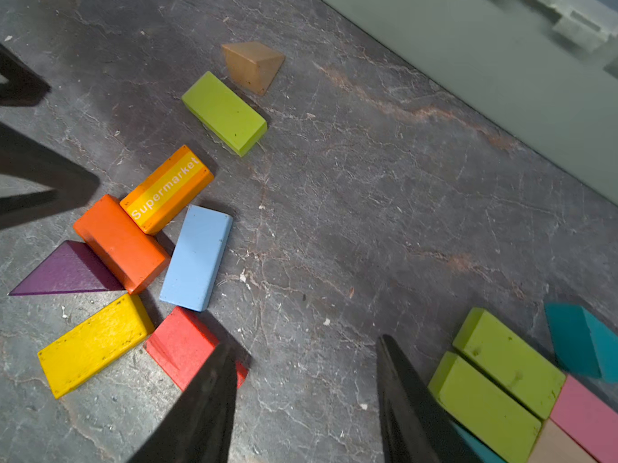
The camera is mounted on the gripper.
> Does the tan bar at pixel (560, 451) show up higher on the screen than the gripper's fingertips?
No.
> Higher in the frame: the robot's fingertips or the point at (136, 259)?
The point at (136, 259).
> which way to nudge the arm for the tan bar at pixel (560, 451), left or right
Right.
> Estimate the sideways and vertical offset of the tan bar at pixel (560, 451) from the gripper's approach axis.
Right: 152 mm, down: 119 mm.
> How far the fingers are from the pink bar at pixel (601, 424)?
Roughly 217 mm.
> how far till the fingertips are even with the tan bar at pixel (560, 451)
Roughly 36 mm.
